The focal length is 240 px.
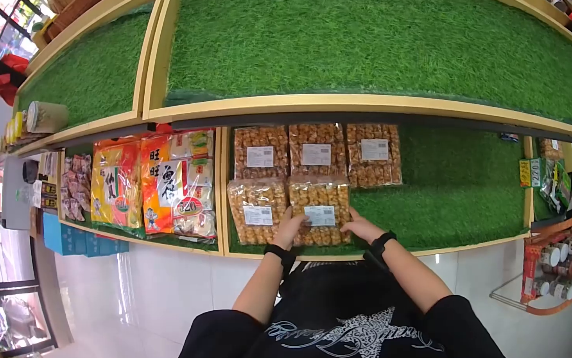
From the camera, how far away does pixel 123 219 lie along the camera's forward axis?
2.660 ft

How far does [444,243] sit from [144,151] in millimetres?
1099

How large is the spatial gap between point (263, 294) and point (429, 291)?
11.52 inches

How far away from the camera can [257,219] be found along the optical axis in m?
0.683

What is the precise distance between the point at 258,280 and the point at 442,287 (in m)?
0.329

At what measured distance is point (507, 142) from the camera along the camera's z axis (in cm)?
60.8

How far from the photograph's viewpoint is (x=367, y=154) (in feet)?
2.150

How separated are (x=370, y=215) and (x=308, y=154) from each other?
0.277 metres

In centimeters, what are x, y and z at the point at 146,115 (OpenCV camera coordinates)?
(-25.1, -10.8, 36.3)

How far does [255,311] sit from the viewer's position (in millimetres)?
372

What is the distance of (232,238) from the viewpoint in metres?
0.764

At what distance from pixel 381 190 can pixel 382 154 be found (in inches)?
5.11

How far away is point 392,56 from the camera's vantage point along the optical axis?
0.337m

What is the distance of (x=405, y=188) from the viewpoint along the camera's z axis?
0.702 m

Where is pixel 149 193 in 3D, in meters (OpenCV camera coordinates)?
(-0.495, 0.053, 0.765)

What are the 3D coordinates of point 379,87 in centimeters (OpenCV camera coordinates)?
(14.8, -14.8, 34.6)

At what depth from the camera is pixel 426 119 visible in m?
0.664
